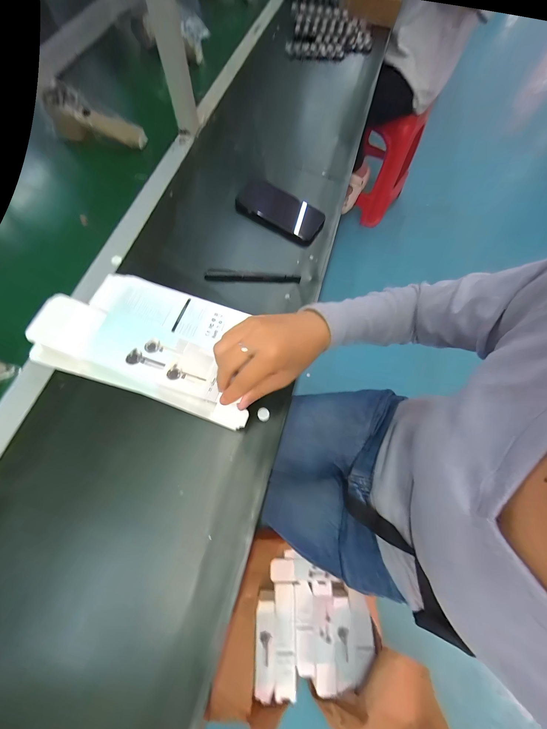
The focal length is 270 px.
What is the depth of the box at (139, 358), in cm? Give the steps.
Endpoints: (25, 337), (248, 413)
Actual size ≈ 27.5 cm
Size in the image = sqrt((248 - 25)^2 + (413 - 337)^2) = 236 px
Distance = focal length * actual size / size in the image = 270 * 27.5 / 236 = 31.5 cm
